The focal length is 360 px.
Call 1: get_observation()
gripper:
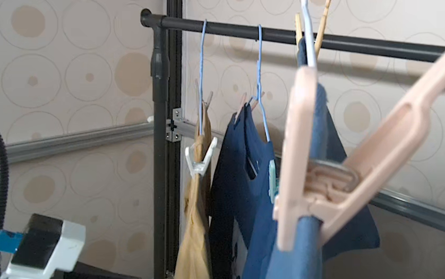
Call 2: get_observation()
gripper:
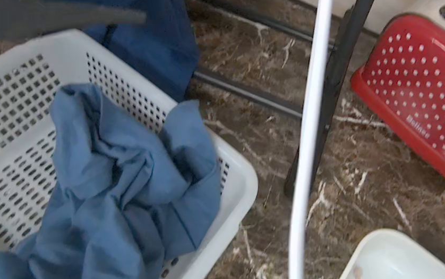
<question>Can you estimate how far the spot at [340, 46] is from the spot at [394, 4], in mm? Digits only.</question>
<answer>246</answer>
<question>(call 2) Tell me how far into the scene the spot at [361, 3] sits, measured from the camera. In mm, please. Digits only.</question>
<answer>419</answer>
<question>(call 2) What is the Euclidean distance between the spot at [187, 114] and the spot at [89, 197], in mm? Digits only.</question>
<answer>132</answer>
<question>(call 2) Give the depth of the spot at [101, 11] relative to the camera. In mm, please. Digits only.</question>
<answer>225</answer>
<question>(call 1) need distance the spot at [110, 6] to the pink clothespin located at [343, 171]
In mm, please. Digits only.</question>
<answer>897</answer>
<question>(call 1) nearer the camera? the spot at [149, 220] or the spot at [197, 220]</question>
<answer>spot at [197, 220]</answer>
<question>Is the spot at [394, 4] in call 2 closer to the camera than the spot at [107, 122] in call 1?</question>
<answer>yes</answer>
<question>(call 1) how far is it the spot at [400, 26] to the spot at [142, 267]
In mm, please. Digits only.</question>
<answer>945</answer>
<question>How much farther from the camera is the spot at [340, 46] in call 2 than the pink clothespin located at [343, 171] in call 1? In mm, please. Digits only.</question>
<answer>406</answer>
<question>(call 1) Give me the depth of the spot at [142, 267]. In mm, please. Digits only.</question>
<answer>1146</answer>
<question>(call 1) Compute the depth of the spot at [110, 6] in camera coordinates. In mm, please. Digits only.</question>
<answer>886</answer>
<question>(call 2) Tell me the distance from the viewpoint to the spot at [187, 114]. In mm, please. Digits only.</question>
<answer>437</answer>
